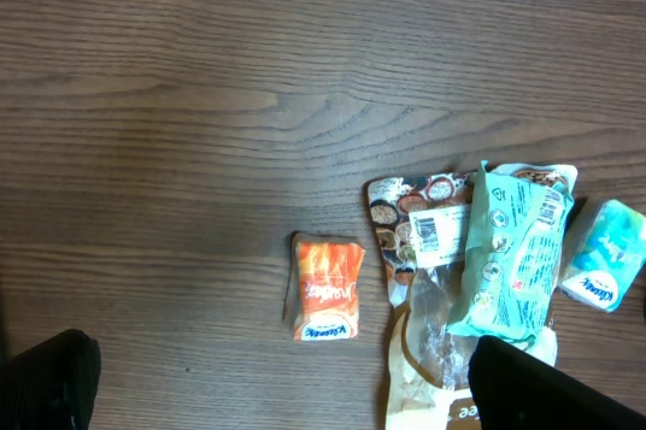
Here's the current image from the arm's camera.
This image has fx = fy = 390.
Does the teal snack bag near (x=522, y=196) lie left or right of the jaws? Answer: right
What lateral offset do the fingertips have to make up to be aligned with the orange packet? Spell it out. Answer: twenty-nine millimetres right
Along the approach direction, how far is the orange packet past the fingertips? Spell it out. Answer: one hundred forty-nine millimetres
